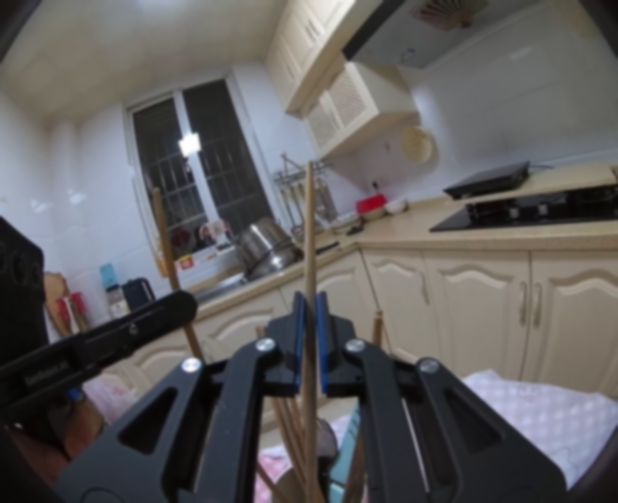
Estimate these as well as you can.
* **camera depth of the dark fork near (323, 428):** 14.6 centimeters.
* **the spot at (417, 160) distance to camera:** 126.4 centimeters.
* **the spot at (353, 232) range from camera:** 138.0 centimeters.
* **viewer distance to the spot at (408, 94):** 108.3 centimeters.
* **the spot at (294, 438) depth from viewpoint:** 14.2 centimeters.
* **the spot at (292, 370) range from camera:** 6.7 centimeters.
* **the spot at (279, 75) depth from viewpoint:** 144.9 centimeters.
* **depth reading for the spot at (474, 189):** 62.4 centimeters.
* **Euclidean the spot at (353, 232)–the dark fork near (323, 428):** 127.1 centimeters.
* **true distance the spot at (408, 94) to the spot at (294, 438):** 146.2 centimeters.
